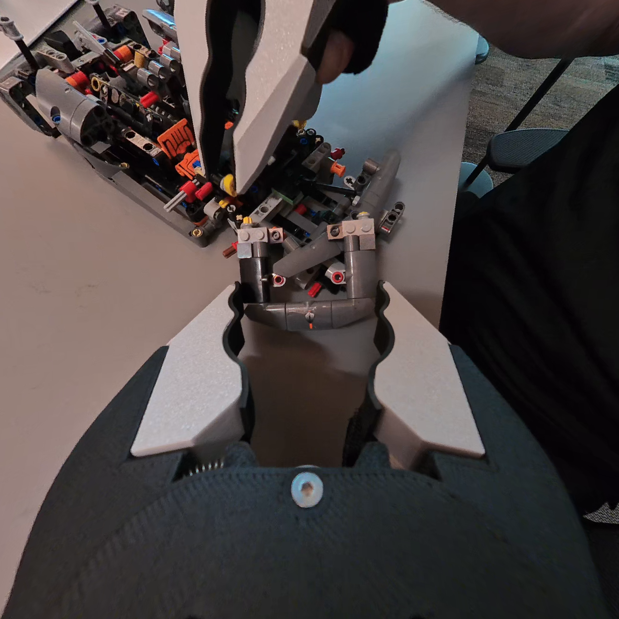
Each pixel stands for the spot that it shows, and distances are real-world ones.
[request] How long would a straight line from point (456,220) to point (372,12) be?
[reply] A string stretched from point (456,220) to point (372,12) would measure 229 millimeters.
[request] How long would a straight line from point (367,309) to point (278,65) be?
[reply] A string stretched from point (367,309) to point (278,65) would measure 110 millimeters.
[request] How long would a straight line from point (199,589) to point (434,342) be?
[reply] A string stretched from point (199,589) to point (434,342) would measure 85 millimeters.
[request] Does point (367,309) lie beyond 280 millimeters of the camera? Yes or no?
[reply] no
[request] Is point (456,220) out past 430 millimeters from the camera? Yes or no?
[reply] no
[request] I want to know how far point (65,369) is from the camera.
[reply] Point (65,369) appears at a camera distance of 148 millimeters.
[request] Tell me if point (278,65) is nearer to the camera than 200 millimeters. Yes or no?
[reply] yes
